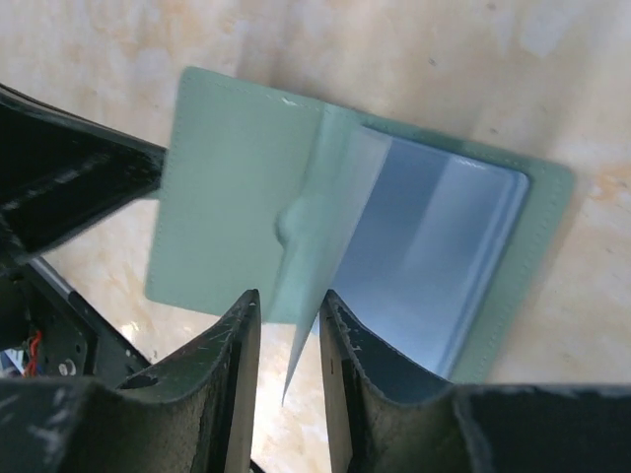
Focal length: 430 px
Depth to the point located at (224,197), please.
about 18.0 centimetres
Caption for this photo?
Gripper over an open green box
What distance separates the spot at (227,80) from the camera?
about 16.7 centimetres
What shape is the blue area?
Roughly rectangular
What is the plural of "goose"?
Geese
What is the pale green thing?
It looks like an open, shallow box or case with a blue inside.
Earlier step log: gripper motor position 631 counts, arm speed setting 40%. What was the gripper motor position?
631 counts
